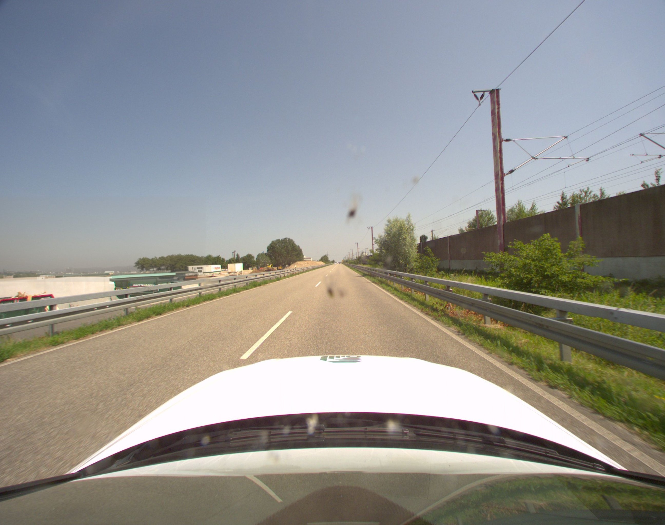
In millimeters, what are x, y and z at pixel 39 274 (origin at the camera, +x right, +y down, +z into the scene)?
(-26341, 1139, 22028)

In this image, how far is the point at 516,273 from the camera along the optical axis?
7.27 meters

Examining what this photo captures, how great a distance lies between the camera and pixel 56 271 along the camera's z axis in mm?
23392

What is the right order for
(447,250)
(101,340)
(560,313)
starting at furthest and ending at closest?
(447,250) > (101,340) > (560,313)

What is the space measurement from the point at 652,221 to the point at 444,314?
7829 mm

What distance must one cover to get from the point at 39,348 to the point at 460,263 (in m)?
22.9

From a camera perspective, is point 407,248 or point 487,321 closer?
point 487,321

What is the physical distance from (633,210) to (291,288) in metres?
14.9

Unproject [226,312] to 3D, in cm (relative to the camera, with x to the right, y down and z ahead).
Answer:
(-352, 161, 790)

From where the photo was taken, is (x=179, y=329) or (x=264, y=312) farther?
(x=264, y=312)

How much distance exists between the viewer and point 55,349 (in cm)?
466

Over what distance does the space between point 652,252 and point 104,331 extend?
1602 cm

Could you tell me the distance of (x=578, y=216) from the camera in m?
10.5

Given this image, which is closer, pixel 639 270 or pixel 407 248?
pixel 639 270

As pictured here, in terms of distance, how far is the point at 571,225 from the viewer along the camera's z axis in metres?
10.9

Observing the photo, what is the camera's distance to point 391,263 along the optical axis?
79.1 feet

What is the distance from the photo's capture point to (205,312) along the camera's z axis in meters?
7.91

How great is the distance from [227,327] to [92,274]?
31938mm

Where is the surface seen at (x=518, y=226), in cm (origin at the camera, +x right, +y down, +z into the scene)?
(1026, -191, 1412)

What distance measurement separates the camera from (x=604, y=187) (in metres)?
40.7

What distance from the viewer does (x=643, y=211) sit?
8.30m

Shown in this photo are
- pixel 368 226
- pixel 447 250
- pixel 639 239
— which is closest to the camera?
pixel 639 239

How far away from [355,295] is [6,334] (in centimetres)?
982
